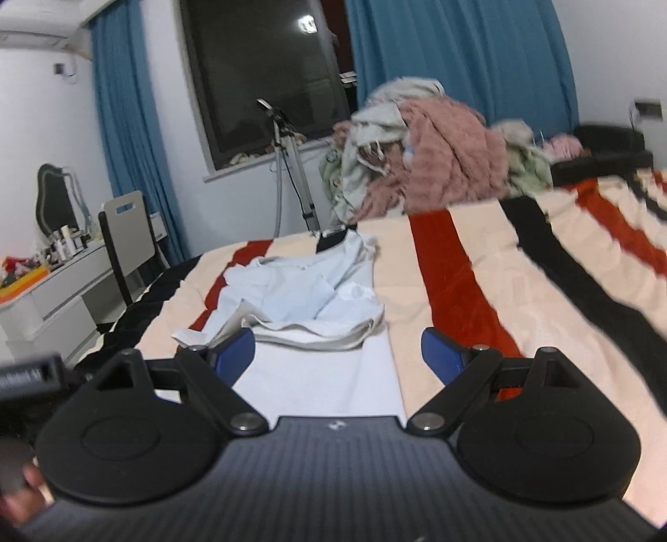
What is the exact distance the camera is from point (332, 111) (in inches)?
66.98

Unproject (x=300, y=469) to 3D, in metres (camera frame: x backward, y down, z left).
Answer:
(-0.044, 0.038, 0.007)

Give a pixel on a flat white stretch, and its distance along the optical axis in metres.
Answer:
[325,375], 0.303 metres

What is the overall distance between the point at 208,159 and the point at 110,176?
724 mm

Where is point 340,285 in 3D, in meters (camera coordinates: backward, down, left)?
(-0.462, 0.047, -0.004)

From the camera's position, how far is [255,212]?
5.948ft

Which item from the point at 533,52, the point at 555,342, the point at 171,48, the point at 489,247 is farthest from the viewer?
the point at 171,48

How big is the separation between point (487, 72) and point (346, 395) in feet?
5.901

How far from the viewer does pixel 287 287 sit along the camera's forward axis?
484 millimetres

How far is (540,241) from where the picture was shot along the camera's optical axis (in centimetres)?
46.6

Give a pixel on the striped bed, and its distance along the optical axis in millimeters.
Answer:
(480,284), 415 millimeters

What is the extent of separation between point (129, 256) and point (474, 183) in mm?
1503

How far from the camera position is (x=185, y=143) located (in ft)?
5.547

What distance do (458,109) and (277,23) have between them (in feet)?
4.114

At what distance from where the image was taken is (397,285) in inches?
17.82

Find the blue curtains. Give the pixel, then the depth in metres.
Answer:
[459,50], 1.362 metres

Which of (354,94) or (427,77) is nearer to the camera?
(427,77)

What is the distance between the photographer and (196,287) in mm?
585

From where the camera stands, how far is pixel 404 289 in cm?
44.0

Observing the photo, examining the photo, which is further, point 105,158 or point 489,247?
point 105,158

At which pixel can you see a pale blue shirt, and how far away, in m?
[309,296], 0.447 m
